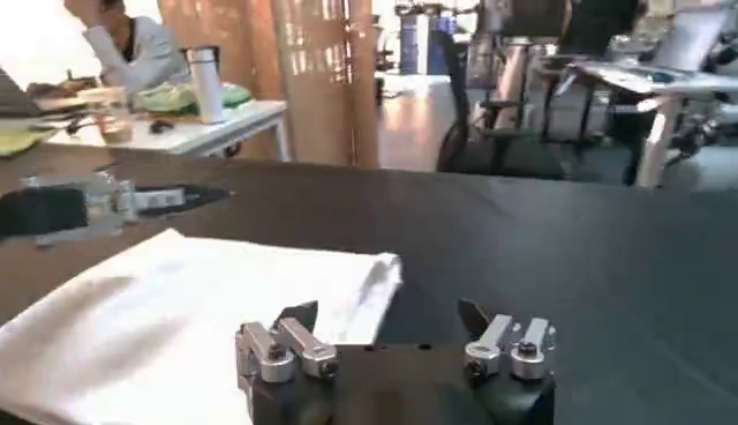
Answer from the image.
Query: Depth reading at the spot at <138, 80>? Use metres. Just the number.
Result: 1.6
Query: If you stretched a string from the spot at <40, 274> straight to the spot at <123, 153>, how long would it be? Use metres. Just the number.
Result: 0.5
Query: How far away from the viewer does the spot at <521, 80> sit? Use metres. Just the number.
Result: 2.3
